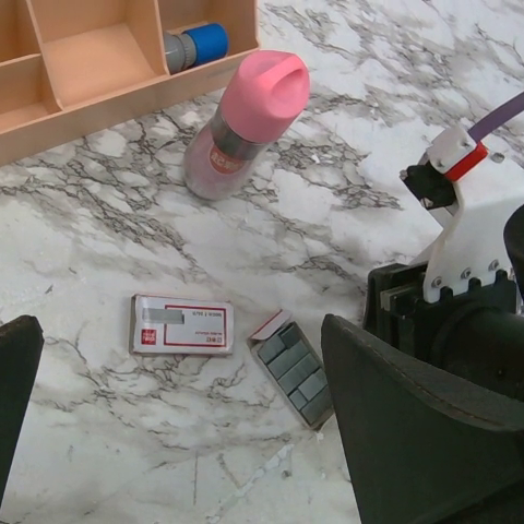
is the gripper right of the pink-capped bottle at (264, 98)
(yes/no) No
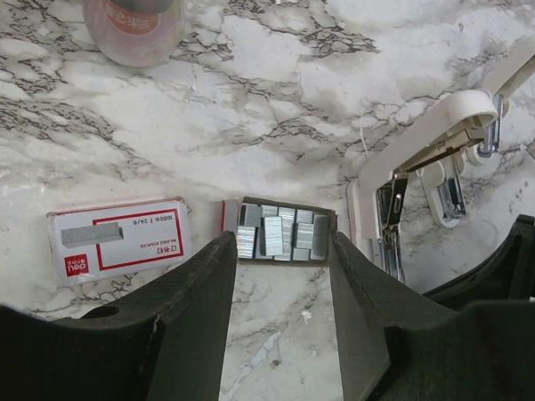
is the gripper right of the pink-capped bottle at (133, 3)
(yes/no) Yes
